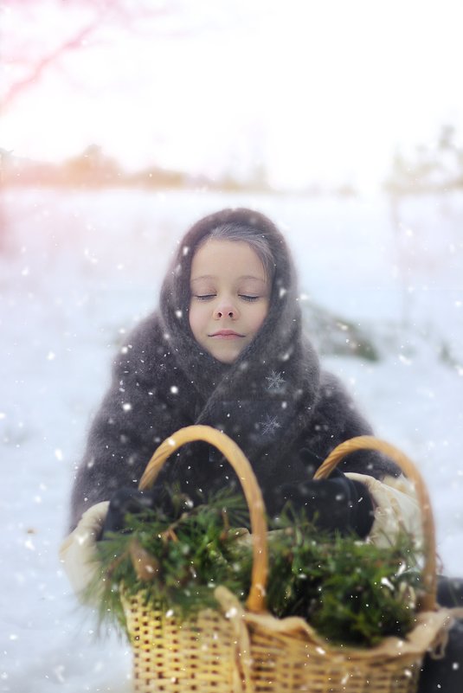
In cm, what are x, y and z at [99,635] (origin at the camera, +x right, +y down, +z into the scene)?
(-19, 41, 111)

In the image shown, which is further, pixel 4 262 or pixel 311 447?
pixel 4 262

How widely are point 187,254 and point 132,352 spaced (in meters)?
0.22

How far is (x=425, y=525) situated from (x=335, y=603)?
0.51 feet

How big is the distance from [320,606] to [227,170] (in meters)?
1.67

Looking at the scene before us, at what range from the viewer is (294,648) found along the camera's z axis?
96 centimetres

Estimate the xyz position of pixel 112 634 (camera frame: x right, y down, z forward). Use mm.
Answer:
(-274, 665, 1798)

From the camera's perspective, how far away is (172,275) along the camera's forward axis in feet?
4.86

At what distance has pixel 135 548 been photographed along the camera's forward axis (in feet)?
3.40

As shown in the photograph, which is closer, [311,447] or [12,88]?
[311,447]

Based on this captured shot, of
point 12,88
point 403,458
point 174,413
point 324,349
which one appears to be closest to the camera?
point 403,458

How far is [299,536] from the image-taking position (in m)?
1.04

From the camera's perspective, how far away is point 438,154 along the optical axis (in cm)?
259

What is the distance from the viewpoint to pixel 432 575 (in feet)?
3.27

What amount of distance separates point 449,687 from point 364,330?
180 centimetres

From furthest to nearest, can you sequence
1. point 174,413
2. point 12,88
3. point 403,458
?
1. point 12,88
2. point 174,413
3. point 403,458

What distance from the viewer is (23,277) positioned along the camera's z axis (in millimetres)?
2629

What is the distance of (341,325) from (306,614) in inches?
69.3

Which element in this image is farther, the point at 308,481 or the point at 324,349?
the point at 324,349

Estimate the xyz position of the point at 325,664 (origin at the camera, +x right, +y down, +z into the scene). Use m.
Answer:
(0.12, 0.39, 0.96)

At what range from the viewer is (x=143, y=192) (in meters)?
2.52

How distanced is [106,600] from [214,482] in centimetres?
35

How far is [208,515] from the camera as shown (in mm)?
1084
